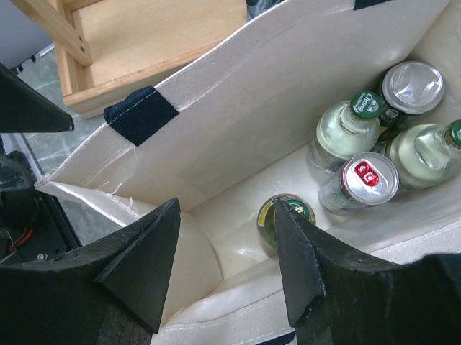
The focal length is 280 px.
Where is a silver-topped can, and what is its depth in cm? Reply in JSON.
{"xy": [412, 88], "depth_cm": 26.5}
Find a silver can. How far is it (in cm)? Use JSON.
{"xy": [365, 182], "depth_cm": 26.8}
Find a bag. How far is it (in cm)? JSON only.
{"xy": [239, 111], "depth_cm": 23.5}
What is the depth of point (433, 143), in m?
0.263
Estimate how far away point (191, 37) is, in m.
0.478
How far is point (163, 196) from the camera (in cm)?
28.9
